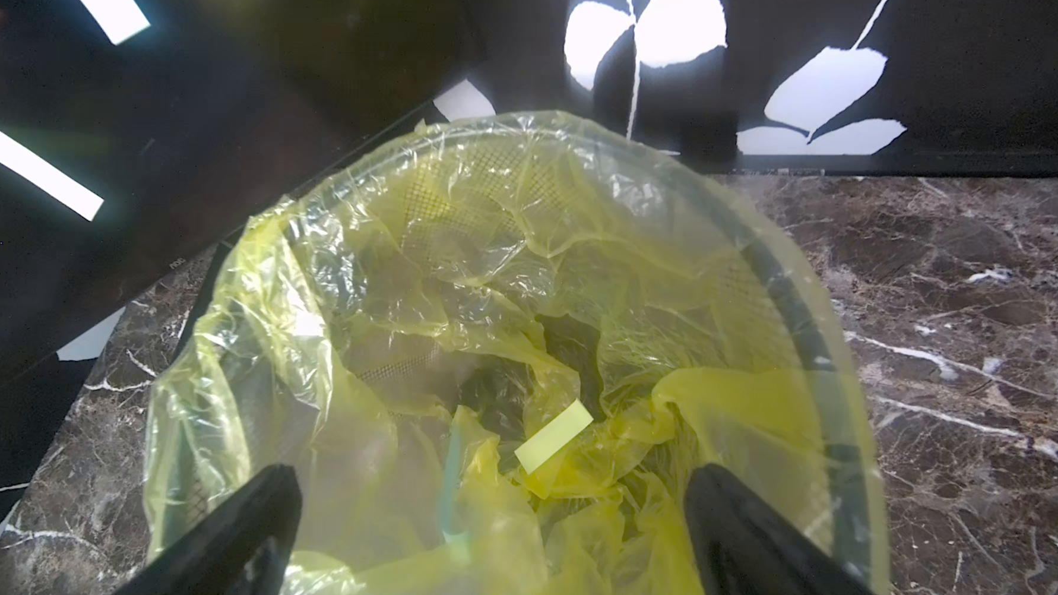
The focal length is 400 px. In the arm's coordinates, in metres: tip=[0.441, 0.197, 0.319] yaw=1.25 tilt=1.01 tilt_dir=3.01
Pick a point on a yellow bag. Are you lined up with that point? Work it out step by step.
Yellow bag: at (514, 269)
Spot straight below the gripper: (581, 495)
Error right in the picture ≈ -0.021 m
Error up in the picture ≈ 0.125 m
Picture right, in the arm's axes = (cos(yaw), sin(yaw)) = (cos(1.25), sin(1.25)) = (0.315, 0.949)
Picture up, in the arm's axes = (-sin(yaw), cos(yaw)) = (-0.949, 0.315)
Move = error right × picture right + error up × picture up = -0.021 × (0.315, 0.949) + 0.125 × (-0.949, 0.315) = (-0.125, 0.019) m
Target = tip + move = (0.441, 0.197) + (-0.125, 0.019) = (0.316, 0.216) m
Length of the move = √((-0.125)² + 0.019²) = 0.126 m
Lined up (within 0.02 m)? 0.126 ≥ 0.02, so no
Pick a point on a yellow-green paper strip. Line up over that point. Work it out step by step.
Yellow-green paper strip: at (546, 442)
Spot straight below the gripper: (581, 495)
Error right in the picture ≈ -0.023 m
Error up in the picture ≈ 0.035 m
Picture right, in the arm's axes = (cos(yaw), sin(yaw)) = (cos(1.25), sin(1.25)) = (0.315, 0.949)
Picture up, in the arm's axes = (-sin(yaw), cos(yaw)) = (-0.949, 0.315)
Move = error right × picture right + error up × picture up = -0.023 × (0.315, 0.949) + 0.035 × (-0.949, 0.315) = (-0.040, -0.011) m
Target = tip + move = (0.441, 0.197) + (-0.040, -0.011) = (0.401, 0.186) m
Length of the move = √((-0.040)² + (-0.011)²) = 0.041 m
Lined up before the move (within 0.02 m)? 0.041 ≥ 0.02, so no
